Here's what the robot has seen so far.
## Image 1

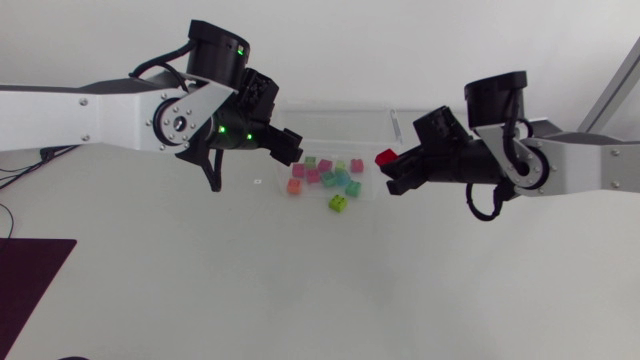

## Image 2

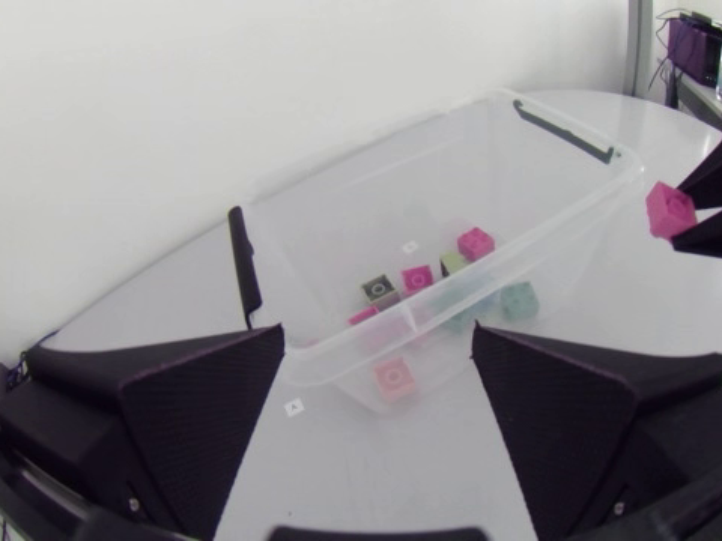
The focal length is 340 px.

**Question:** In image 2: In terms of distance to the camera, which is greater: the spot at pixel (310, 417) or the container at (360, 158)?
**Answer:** My answer is the container at (360, 158).

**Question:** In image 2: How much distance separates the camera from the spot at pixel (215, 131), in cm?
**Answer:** It's about 47.1cm away.

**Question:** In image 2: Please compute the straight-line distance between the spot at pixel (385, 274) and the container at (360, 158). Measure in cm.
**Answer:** Around 29.8cm.

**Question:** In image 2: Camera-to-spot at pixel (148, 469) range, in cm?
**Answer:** Around 4.3cm.

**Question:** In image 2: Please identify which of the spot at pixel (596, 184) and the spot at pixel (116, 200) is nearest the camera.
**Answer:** The spot at pixel (596, 184) is closer to the camera.

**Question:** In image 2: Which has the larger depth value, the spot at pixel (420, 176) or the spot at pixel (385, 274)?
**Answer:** The spot at pixel (385, 274) is farther.

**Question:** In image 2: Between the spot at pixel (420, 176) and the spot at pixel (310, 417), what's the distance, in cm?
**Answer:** Roughly 25.5cm in a straight line.

